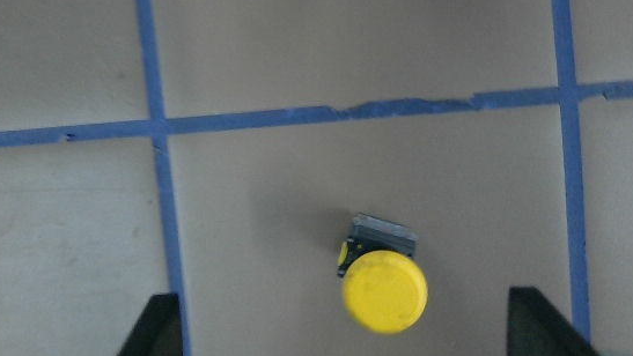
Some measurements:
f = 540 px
estimated width of the cap at (384, 287): 3.8 cm
